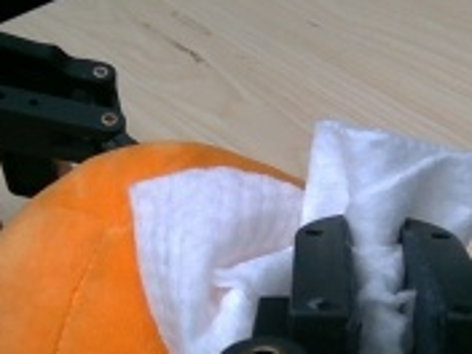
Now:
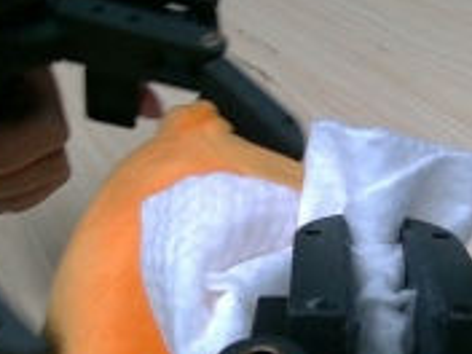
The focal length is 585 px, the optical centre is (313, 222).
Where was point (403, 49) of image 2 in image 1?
[333, 24]
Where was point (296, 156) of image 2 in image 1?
moved
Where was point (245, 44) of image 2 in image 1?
[178, 26]
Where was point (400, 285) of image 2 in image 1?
moved
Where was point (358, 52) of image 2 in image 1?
[289, 29]
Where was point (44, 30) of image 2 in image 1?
moved
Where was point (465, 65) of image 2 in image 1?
[393, 38]
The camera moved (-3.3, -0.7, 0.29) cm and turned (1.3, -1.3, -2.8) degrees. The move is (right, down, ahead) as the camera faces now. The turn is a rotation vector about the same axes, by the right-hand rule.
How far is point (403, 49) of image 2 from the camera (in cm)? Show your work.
In image 1: (333, 24)
Lens distortion: small
Corrected for the turn = (333, 24) rotated by (-1.3, 1.3, 2.8) degrees = (355, 40)
Parallax in x = 355 − 403 = -48 px
Pixels from centre = 355 − 313 = 42 px
Depth = (focal length × move right − pixels from centre × move ahead) / parallax = (585 × (-3.3) − 42 × 0.29) / (-48) = (-1930.5 − 12.18) / (-48) = -1942.68 / (-48) = 40.5 cm
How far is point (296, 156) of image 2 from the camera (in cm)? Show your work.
In image 1: it moved, so can't triangulate
Depth by eye ≈ 17.4 cm
